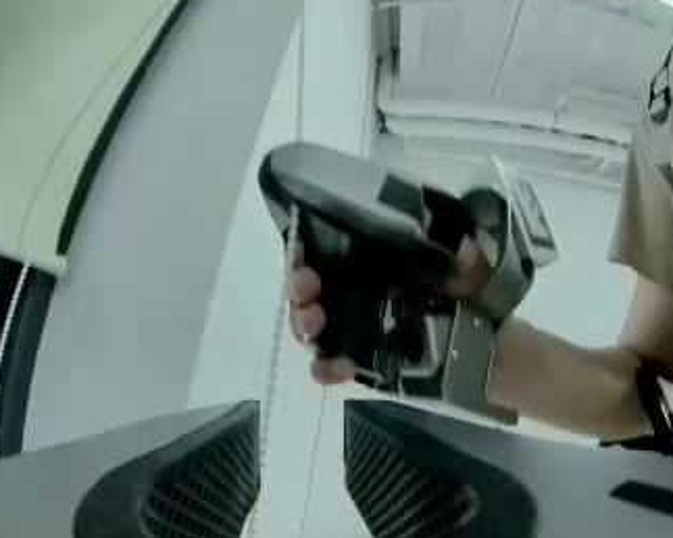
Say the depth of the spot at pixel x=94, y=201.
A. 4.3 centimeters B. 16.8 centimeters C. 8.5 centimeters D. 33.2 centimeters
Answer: D
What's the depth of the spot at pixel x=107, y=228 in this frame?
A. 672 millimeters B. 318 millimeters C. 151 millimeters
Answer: B
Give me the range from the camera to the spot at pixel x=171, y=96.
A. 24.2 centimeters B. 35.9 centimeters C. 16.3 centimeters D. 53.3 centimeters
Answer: B
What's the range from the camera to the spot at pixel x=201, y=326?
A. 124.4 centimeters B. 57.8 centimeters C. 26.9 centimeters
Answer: C
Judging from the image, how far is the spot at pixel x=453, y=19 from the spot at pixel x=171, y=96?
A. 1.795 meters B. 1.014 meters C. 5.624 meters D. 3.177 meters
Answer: A
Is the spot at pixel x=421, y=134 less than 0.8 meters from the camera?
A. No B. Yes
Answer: A
